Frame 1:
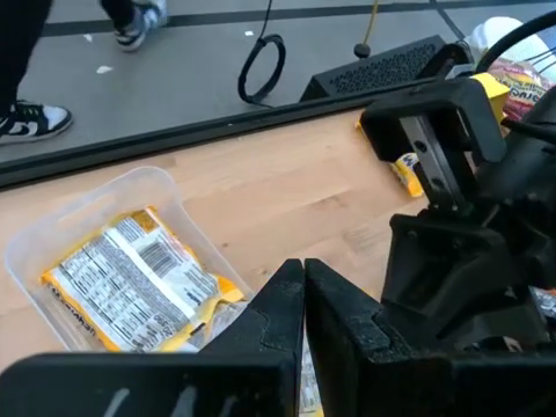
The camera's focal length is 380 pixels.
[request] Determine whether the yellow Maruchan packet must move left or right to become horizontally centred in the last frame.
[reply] right
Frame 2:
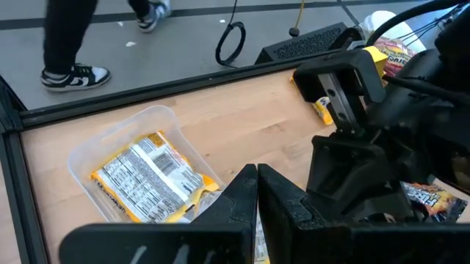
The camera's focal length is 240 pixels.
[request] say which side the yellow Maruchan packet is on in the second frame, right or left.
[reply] left
